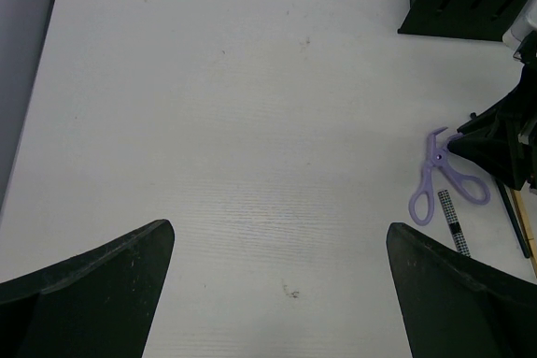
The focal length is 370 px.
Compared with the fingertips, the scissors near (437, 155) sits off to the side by 6.2 in to the right.
